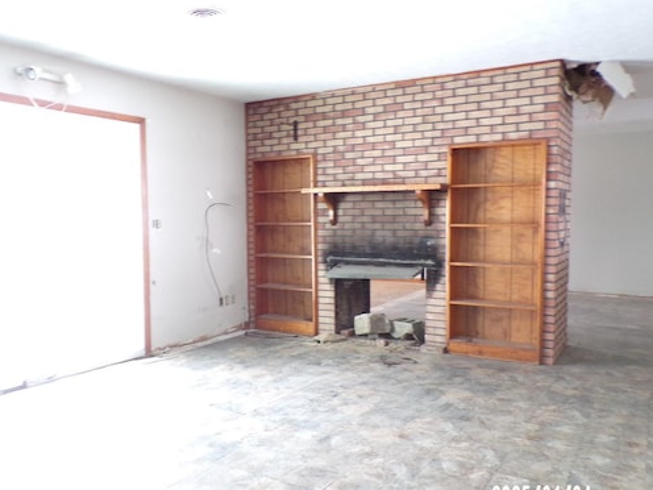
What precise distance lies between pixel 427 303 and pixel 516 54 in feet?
7.78

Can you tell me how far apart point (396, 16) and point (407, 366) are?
2811 millimetres

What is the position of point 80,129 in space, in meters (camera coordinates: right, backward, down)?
(-2.04, -4.53, -0.96)

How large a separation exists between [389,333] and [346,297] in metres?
0.63

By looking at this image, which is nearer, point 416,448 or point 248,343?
point 416,448

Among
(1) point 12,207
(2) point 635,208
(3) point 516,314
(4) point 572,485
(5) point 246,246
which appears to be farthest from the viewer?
(2) point 635,208

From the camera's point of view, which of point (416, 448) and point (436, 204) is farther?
point (436, 204)

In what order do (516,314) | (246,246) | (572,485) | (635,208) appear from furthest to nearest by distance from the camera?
(635,208)
(246,246)
(516,314)
(572,485)

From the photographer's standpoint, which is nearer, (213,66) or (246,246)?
(213,66)

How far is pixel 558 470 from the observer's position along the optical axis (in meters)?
2.82

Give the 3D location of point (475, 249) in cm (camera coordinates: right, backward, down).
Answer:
(142, -528, 4)

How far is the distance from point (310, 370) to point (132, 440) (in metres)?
1.78

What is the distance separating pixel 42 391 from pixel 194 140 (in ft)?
9.15

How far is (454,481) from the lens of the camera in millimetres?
2700

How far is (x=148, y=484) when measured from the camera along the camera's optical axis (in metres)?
2.67

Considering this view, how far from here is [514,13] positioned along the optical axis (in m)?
3.53

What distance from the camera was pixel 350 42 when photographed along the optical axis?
160 inches

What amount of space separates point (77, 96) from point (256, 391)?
9.12 ft

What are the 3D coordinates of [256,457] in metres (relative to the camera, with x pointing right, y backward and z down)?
(-0.38, -2.97, 1.15)

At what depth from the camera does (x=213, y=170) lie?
5.89 meters

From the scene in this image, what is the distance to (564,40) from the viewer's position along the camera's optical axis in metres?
4.09

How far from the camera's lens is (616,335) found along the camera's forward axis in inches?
237

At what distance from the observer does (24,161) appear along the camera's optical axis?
4129 millimetres
